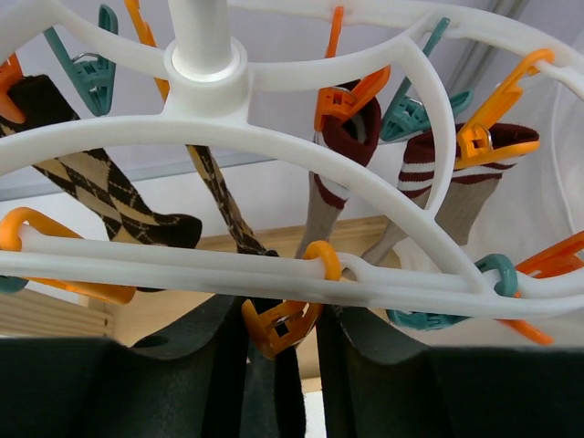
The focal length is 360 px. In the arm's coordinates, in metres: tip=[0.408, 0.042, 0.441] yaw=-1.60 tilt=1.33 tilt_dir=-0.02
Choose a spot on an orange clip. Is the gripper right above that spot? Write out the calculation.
Orange clip: pixel (278, 324)
Spot straight below the gripper: (293, 361)
Offset right in the image: about 0.000 m
Offset up in the image: about -0.026 m (measured in the arm's xy plane; from this camera angle, the point appears above the landing spot)
Image right, in the arm's axes = (cos(yaw), sin(yaw)) = (cos(-1.60), sin(-1.60)) = (-0.029, -1.000)
Image up, in the arm's axes = (-sin(yaw), cos(yaw)) = (1.000, -0.029)
Move = offset right * image right + offset up * image up = 0.000 * (-0.029, -1.000) + (-0.026) * (1.000, -0.029) = (-0.026, 0.001) m
Target = tip + move = (0.408, 0.042) + (-0.026, 0.001) = (0.382, 0.043) m
Distance to move = sqrt((-0.026)^2 + 0.001^2) = 0.026 m
Lined up (within 0.02 m)? 0.026 >= 0.02, so no
